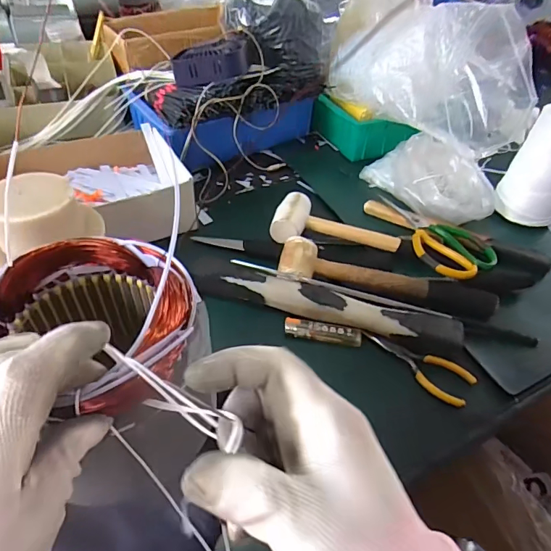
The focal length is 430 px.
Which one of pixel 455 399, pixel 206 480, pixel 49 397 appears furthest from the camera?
pixel 455 399

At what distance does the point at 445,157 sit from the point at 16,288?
2.067 ft

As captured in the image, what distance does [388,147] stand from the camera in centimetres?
77.2

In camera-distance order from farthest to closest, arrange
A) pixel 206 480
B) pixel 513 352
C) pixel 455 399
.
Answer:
pixel 513 352 > pixel 455 399 > pixel 206 480

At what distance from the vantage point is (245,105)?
667 mm

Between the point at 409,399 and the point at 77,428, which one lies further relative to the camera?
the point at 409,399

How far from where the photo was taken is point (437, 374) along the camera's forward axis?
17.89 inches

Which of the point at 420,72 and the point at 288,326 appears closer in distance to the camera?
the point at 288,326

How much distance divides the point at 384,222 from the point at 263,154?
26.7 centimetres

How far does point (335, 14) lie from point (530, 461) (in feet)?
3.681

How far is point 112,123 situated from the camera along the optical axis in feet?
2.569

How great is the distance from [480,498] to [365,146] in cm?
61.7

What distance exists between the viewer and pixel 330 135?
0.798m

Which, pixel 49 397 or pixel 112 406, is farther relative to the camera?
pixel 112 406

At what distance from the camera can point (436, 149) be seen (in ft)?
2.285

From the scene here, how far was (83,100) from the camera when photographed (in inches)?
29.06

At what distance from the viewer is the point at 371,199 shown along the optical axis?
25.86 inches

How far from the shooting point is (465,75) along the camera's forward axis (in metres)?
0.719

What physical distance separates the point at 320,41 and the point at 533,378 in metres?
0.631

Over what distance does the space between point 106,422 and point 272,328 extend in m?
0.266

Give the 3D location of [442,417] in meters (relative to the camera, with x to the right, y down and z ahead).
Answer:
(0.168, 0.143, 0.430)

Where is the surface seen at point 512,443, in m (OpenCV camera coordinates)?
(0.620, 0.440, 1.121)

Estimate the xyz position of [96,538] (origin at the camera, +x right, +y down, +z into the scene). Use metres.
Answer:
(-0.135, 0.198, 0.322)
